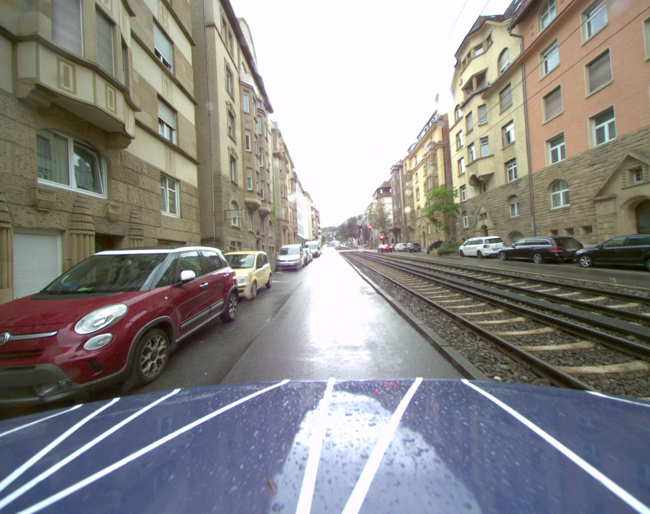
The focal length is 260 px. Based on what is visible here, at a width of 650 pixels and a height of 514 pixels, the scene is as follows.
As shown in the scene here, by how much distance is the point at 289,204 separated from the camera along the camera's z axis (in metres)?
39.1

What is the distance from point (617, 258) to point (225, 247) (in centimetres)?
1935

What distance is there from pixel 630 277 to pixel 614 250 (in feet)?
4.90

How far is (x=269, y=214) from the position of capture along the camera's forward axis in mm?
26460

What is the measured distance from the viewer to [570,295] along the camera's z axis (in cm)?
723

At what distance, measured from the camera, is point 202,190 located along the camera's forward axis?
16.5 metres

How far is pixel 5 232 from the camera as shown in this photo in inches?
218

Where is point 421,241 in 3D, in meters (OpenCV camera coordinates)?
(17.60, -2.89, 46.29)

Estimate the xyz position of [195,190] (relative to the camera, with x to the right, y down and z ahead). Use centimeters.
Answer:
(-661, -345, 1332)

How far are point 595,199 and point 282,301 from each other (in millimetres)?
19146

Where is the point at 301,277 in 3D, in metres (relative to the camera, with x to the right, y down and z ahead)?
(-1.33, 1.10, 14.62)

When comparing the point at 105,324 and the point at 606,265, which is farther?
the point at 606,265

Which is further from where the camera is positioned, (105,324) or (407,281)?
(407,281)

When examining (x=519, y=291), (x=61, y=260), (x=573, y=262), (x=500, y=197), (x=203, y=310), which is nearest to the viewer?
(x=203, y=310)

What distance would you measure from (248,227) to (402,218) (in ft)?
144

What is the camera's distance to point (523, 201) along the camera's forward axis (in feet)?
68.9

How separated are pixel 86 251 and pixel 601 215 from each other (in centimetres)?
2412

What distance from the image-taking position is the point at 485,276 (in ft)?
37.3

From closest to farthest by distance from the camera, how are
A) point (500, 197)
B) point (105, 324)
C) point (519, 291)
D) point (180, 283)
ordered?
point (105, 324), point (180, 283), point (519, 291), point (500, 197)

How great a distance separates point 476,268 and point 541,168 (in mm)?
12511

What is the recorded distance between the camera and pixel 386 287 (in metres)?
10.1

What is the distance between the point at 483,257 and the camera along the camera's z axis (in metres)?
19.4

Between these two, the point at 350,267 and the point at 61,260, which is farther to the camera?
the point at 350,267
